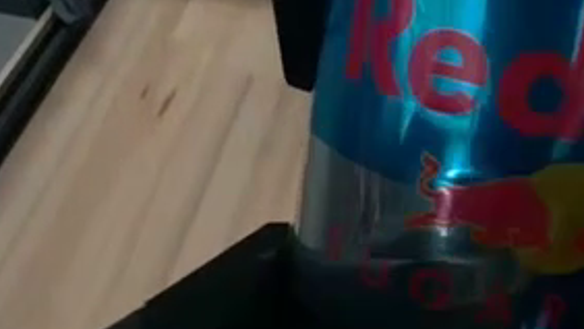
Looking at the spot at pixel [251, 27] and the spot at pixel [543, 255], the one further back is the spot at pixel [251, 27].
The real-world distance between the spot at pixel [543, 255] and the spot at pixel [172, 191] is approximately thirty-eight centimetres.
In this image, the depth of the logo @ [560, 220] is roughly seven centimetres.
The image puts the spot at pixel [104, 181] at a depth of forty-five centimetres.
